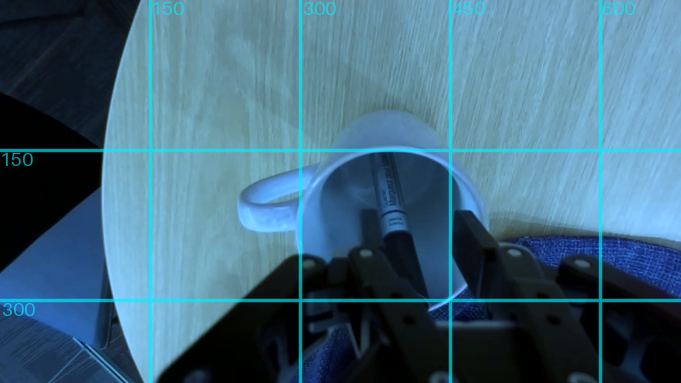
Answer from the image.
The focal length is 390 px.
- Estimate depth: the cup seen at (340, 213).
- ~255 millimetres.
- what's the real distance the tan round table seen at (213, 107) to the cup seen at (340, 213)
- ~130 millimetres.
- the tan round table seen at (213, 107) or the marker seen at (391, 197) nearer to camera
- The marker.
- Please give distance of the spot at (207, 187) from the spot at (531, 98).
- ~254 millimetres.
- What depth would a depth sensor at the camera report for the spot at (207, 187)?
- ~318 millimetres.
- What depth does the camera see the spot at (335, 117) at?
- ~289 millimetres.
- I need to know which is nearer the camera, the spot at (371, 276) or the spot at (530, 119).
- The spot at (371, 276).
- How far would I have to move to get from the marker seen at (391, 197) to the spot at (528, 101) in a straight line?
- ~132 millimetres.
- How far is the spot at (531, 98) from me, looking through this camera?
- ~273 millimetres.
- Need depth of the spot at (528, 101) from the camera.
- ~274 millimetres.
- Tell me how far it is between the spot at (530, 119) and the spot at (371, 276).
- ~222 millimetres.
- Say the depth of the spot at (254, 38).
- ~276 millimetres.
